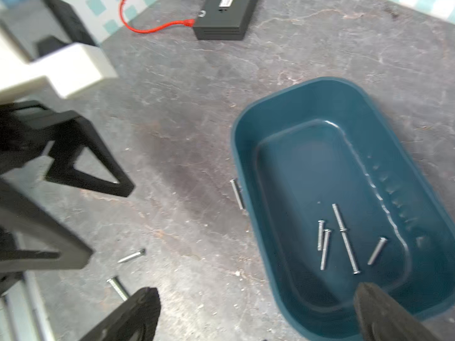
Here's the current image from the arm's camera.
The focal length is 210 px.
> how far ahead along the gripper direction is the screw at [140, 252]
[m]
0.152 m
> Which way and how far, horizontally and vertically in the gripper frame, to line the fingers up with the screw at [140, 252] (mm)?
Left: 159 mm / down: 118 mm
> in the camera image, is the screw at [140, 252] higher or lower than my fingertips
Higher
